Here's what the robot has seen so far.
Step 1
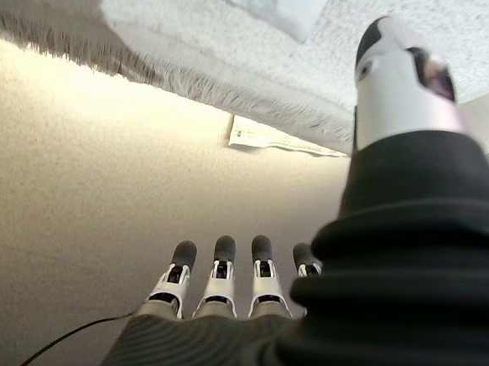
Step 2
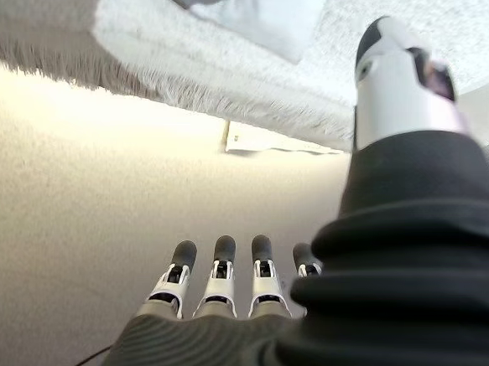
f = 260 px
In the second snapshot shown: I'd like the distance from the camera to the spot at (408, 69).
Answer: 7 cm
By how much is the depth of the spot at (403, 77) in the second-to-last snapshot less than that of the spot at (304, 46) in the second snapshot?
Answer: 15 cm
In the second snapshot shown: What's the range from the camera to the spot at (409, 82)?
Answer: 6 cm
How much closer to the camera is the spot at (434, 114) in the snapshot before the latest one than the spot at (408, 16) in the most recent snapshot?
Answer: 15 cm
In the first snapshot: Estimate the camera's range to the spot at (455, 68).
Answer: 30 cm
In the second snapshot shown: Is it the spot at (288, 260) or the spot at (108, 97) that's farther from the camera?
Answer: the spot at (288, 260)
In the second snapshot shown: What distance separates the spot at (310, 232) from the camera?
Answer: 103 cm
